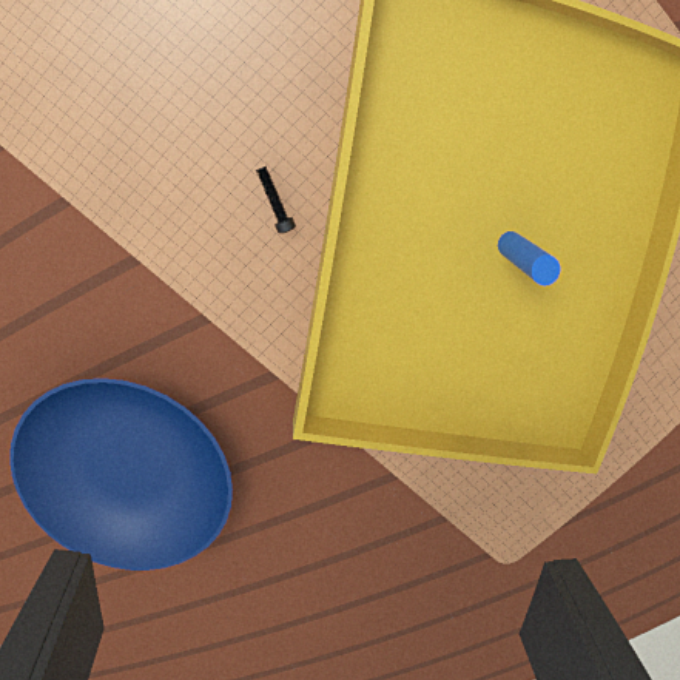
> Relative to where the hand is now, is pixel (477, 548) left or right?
right
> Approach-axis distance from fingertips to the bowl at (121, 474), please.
about 0.314 metres
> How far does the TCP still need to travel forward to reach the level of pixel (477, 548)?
about 0.315 metres
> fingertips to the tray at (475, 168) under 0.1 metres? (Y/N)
N
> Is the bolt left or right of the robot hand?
left
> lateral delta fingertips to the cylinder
right 0.134 metres
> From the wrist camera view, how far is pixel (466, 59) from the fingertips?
about 0.345 metres
